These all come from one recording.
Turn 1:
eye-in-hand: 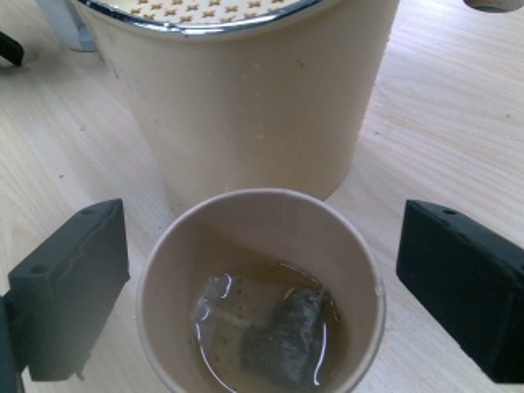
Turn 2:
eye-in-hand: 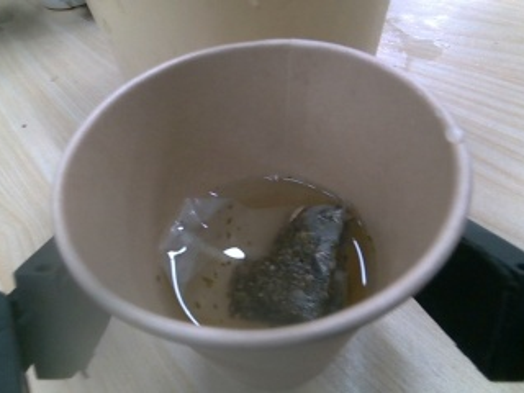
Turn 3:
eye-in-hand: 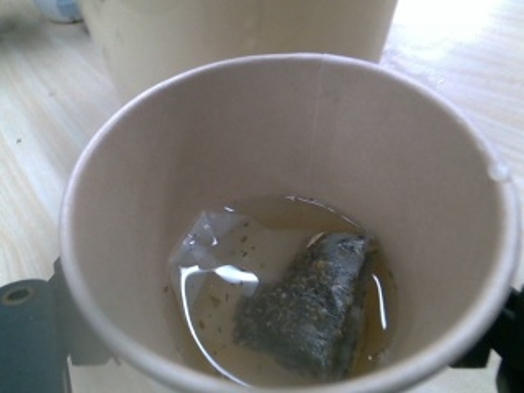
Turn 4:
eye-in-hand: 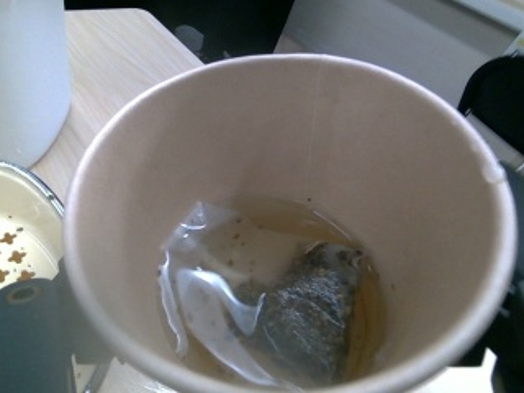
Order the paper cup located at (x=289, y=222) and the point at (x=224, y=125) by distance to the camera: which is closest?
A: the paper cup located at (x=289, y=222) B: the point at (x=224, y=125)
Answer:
B
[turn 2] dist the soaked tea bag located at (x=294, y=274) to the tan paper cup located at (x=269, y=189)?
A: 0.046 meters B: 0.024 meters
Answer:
B
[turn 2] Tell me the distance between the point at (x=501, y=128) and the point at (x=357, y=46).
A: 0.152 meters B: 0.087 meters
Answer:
B
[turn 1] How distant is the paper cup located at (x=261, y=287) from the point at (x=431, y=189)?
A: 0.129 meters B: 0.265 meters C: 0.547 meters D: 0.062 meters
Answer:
A
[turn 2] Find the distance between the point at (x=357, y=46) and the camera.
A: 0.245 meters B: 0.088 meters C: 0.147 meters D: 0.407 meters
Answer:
C
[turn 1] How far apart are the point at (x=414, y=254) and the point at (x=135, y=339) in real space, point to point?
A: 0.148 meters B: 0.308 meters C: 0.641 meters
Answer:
A
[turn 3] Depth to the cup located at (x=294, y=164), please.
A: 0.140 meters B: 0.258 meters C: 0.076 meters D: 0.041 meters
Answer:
A
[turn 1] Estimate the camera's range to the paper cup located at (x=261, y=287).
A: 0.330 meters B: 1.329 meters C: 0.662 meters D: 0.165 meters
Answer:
D
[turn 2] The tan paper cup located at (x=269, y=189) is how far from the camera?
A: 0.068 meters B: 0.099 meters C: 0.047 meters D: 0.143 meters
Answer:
B
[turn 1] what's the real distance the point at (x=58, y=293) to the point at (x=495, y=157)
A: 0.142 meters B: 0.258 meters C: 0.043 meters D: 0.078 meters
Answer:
B
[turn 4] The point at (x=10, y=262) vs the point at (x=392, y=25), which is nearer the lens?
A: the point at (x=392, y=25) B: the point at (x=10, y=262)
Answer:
B
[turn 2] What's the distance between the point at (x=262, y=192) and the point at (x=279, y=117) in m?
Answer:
0.021 meters.
